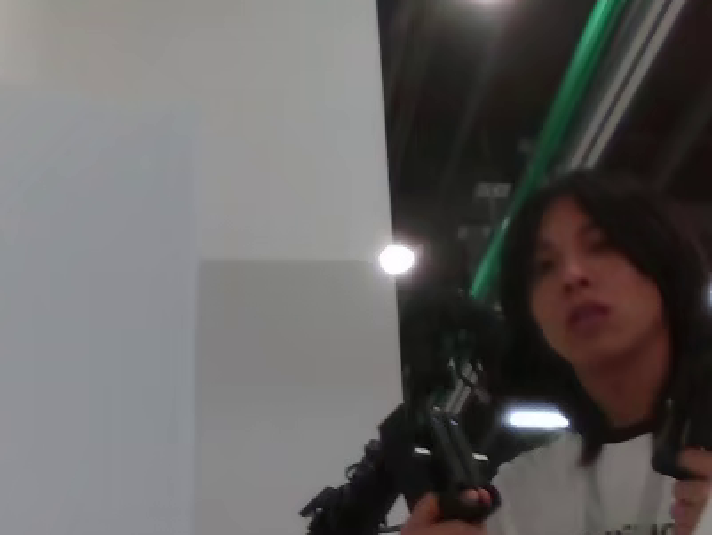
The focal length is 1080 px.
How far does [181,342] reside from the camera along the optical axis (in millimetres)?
941

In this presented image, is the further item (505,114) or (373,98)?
(505,114)

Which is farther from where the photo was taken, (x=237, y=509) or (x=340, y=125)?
(x=340, y=125)

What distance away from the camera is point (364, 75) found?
92.56 inches

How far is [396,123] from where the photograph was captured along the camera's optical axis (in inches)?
176.02

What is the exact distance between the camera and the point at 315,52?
2374mm

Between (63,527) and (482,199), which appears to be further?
(482,199)

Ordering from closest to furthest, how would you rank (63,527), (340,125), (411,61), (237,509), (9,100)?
(63,527), (9,100), (237,509), (340,125), (411,61)

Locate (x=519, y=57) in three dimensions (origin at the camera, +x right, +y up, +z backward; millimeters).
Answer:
(619, 797, -4201)

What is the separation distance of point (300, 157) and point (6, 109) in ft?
4.035

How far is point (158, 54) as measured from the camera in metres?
2.342

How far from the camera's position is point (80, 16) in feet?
7.811

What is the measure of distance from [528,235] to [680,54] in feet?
10.783

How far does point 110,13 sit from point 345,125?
1.945ft

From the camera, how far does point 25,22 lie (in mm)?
2184

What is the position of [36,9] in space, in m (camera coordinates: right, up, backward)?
(-0.681, 0.549, -2.310)

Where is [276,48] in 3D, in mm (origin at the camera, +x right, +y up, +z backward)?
(-175, 476, -2373)

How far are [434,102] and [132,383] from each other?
11.865ft

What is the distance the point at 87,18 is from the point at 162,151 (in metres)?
1.472

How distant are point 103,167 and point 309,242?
1116 mm

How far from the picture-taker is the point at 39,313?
3.020 ft

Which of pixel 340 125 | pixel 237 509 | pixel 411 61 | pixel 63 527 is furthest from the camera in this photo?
pixel 411 61

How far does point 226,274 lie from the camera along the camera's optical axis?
6.777ft
